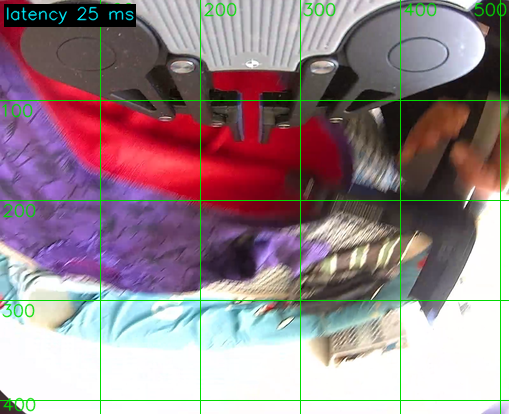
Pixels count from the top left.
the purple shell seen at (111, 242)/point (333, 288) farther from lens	point (333, 288)
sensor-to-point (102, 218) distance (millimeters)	281
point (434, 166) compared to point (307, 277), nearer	point (434, 166)
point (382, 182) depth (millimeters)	329
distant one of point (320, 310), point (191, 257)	point (320, 310)
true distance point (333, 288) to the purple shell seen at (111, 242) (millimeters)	510
